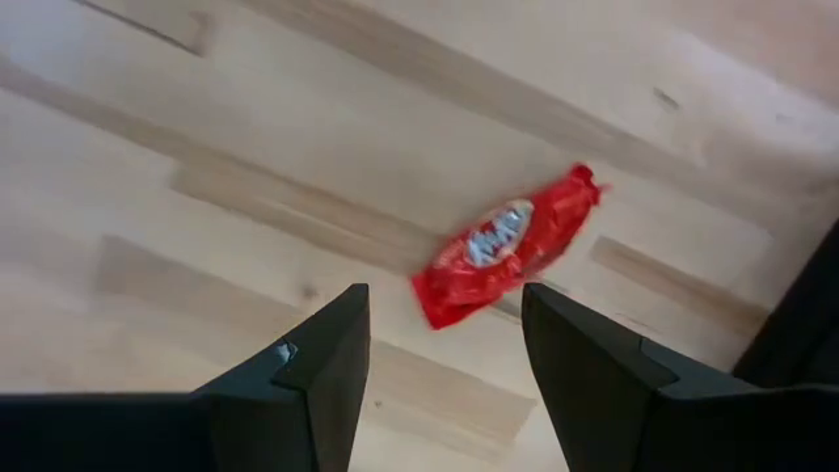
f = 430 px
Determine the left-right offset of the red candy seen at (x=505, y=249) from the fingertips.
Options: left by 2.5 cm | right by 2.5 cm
right by 2.5 cm
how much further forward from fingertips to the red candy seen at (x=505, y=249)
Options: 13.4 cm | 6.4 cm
6.4 cm
